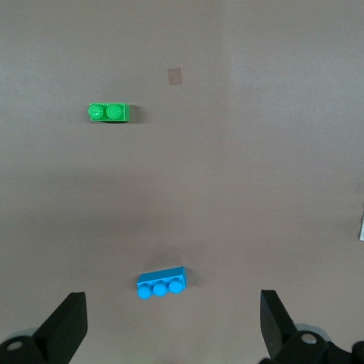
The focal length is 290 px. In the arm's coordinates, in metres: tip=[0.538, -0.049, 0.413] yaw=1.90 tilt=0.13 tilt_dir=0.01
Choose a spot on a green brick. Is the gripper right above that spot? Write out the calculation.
Green brick: pixel (109, 113)
Where the gripper would land: (196, 172)
Offset right in the picture ≈ -0.147 m
Offset up in the picture ≈ 0.114 m
Picture right, in the arm's axes = (cos(yaw), sin(yaw)) = (cos(1.90), sin(1.90)) = (-0.323, 0.946)
Picture up, in the arm's axes = (-sin(yaw), cos(yaw)) = (-0.946, -0.323)
Move = offset right × picture right + offset up × picture up = -0.147 × (-0.323, 0.946) + 0.114 × (-0.946, -0.323) = (-0.060, -0.176) m
New position = tip + move = (0.538, -0.049) + (-0.060, -0.176) = (0.478, -0.225) m
Length of the move = √((-0.060)² + (-0.176)²) = 0.186 m
Lined up (within 0.02 m)? 0.186 ≥ 0.02, so no
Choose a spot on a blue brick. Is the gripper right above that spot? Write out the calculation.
Blue brick: pixel (161, 281)
Where the gripper would land: (196, 172)
Offset right in the picture ≈ -0.071 m
Offset up in the picture ≈ -0.211 m
Picture right, in the arm's axes = (cos(yaw), sin(yaw)) = (cos(1.90), sin(1.90)) = (-0.323, 0.946)
Picture up, in the arm's axes = (-sin(yaw), cos(yaw)) = (-0.946, -0.323)
Move = offset right × picture right + offset up × picture up = -0.071 × (-0.323, 0.946) + (-0.211) × (-0.946, -0.323) = (0.223, 0.001) m
New position = tip + move = (0.538, -0.049) + (0.223, 0.001) = (0.761, -0.048) m
Length of the move = √(0.223² + 0.001²) = 0.223 m
Lined up (within 0.02 m)? 0.223 ≥ 0.02, so no
